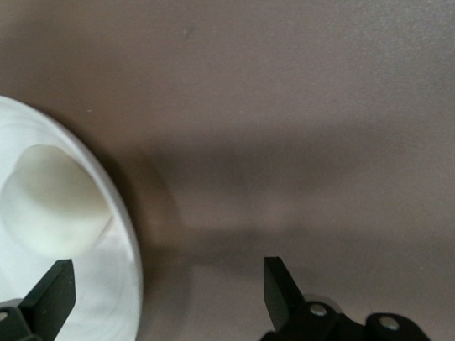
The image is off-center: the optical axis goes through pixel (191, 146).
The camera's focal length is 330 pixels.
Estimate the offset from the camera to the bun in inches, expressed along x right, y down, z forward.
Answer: -3.1, 1.3, 7.1
